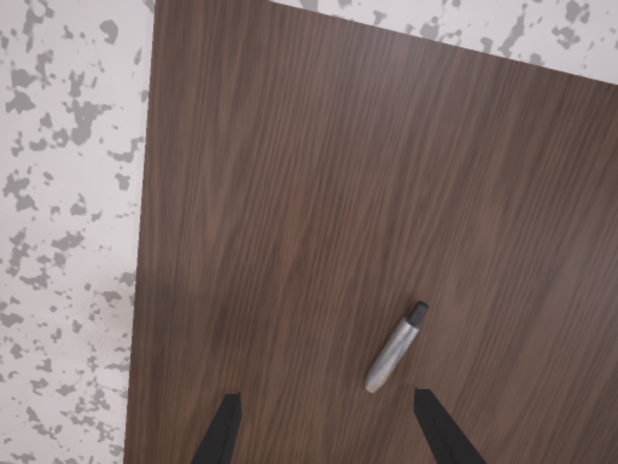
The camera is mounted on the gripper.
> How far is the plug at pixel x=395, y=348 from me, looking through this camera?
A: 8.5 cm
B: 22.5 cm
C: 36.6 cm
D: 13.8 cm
D
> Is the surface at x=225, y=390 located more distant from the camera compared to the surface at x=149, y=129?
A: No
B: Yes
B
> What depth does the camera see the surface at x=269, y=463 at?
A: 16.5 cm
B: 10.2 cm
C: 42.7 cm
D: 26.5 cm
A
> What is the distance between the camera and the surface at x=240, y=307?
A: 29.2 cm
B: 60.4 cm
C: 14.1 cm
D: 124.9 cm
C
